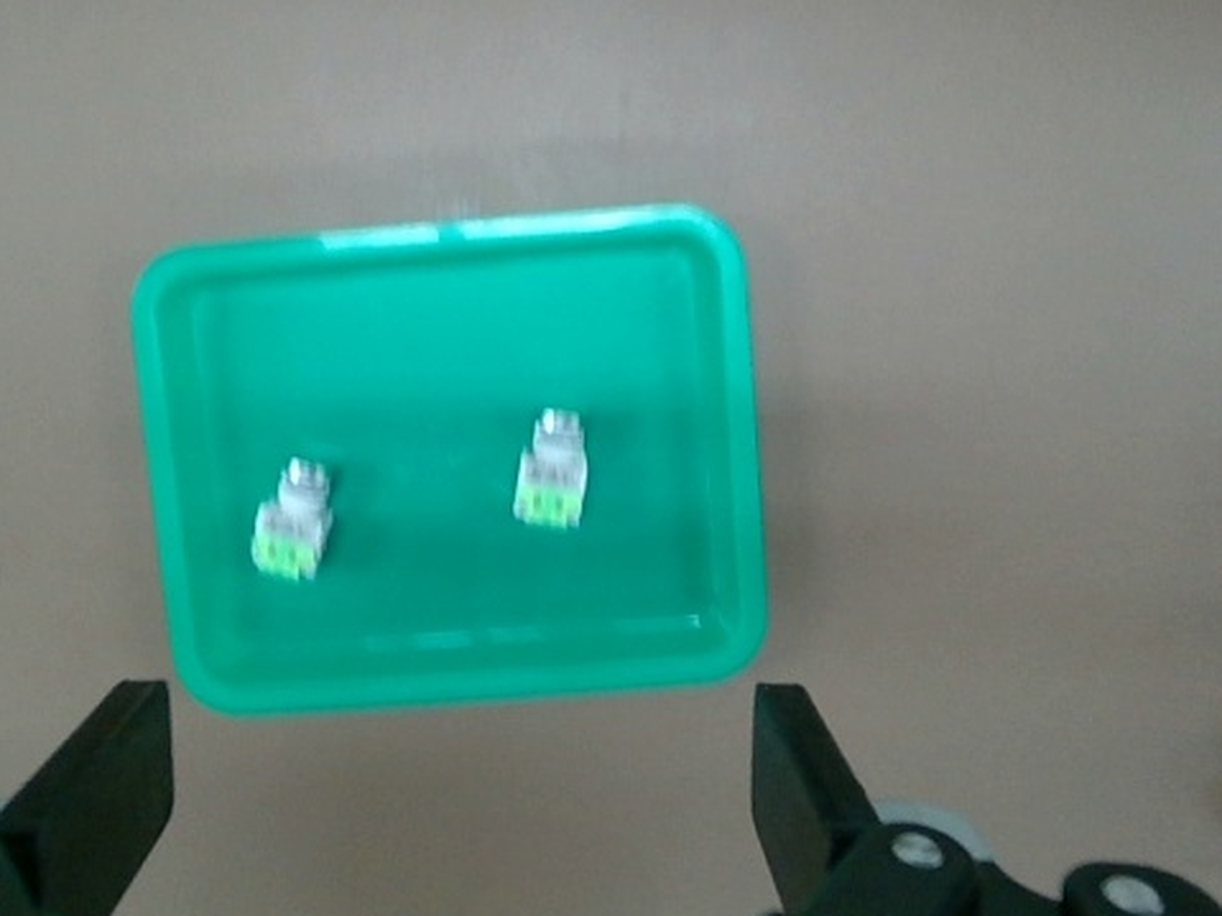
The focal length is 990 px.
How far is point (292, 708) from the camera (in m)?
0.56
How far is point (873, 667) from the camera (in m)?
0.57
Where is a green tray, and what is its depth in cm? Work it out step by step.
Position in the image: (399, 358)
Opposite edges: (153, 485), (753, 439)
Size in pixels = √((753 − 153)² + (485 − 439)²) = 602 px
Physical size ≈ 32.7 cm
Depth = focal length × physical size / size in pixels = 990 × 32.7 / 602 = 53.8 cm
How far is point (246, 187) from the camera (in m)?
0.56
